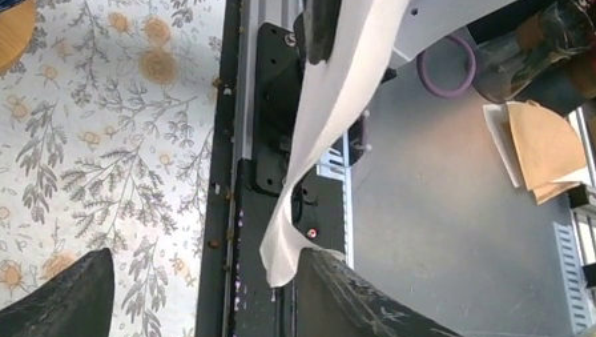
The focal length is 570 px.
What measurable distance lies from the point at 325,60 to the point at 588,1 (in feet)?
2.520

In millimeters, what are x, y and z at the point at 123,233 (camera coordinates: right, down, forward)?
(-145, 54, 457)

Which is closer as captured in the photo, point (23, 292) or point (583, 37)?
point (23, 292)

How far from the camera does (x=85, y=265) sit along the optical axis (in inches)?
4.71

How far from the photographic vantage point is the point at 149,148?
1.644 feet

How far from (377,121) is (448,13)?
0.229 metres

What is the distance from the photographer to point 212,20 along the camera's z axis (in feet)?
1.980

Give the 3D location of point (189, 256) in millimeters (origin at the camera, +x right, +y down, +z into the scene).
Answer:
(-94, 76, 483)

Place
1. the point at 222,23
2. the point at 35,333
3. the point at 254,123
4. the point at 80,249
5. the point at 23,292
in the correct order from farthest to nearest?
1. the point at 222,23
2. the point at 254,123
3. the point at 80,249
4. the point at 23,292
5. the point at 35,333

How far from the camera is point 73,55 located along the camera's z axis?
0.493 metres

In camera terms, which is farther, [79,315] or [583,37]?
[583,37]

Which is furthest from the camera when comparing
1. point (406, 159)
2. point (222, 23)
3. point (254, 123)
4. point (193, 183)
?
point (406, 159)

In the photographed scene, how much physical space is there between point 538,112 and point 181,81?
1.654 ft

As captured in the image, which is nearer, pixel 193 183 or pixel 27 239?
pixel 27 239

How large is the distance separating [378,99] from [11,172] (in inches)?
16.88

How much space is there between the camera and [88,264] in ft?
0.388

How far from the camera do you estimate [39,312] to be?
0.090 metres

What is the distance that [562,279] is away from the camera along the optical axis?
30.22 inches

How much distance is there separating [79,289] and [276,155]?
18.42 inches

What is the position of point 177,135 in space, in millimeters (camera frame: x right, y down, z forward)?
(-113, -31, 524)

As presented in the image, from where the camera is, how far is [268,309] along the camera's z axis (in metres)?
0.507

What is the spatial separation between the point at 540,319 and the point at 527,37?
1.137 ft

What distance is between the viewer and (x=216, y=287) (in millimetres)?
494
